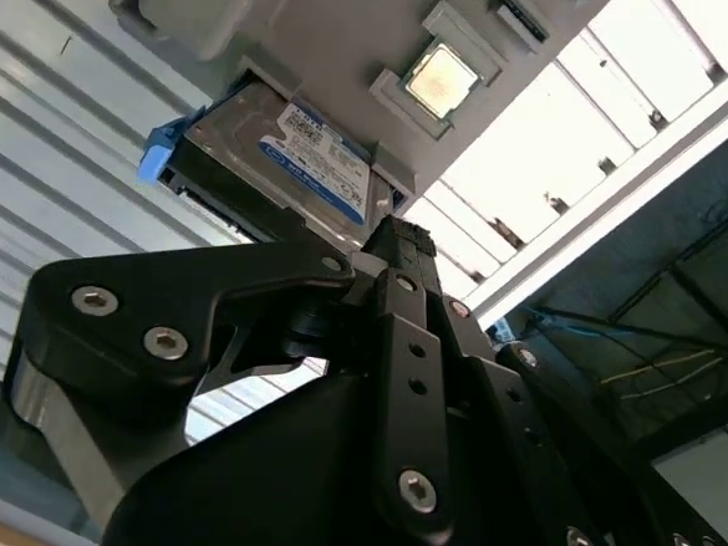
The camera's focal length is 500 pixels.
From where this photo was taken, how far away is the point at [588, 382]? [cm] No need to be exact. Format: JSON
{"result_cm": 143}
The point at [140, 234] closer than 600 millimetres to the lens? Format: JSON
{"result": true}
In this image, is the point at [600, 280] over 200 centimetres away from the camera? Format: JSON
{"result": false}
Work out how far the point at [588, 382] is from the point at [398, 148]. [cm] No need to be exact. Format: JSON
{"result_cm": 134}
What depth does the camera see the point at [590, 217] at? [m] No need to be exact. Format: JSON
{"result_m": 0.35}
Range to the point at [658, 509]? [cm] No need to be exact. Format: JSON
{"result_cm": 9}
